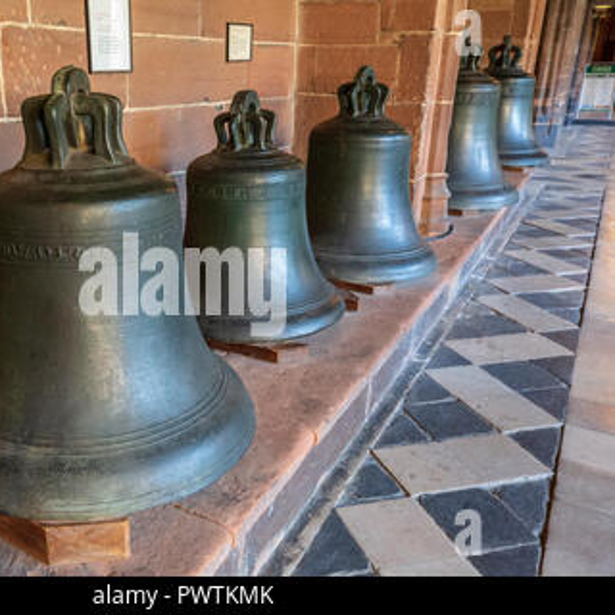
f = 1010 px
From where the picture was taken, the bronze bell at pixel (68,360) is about 2.11 meters away.
